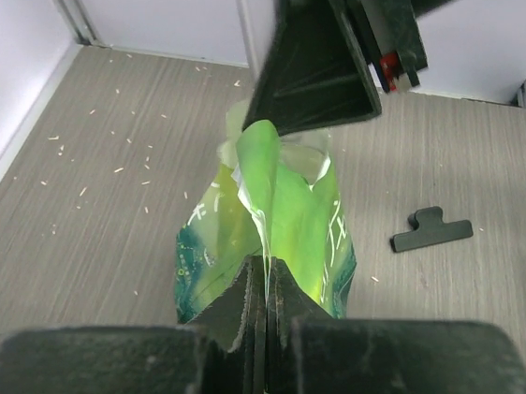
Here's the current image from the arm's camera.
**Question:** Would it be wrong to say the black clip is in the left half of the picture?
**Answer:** yes

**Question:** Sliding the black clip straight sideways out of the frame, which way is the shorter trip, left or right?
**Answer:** right

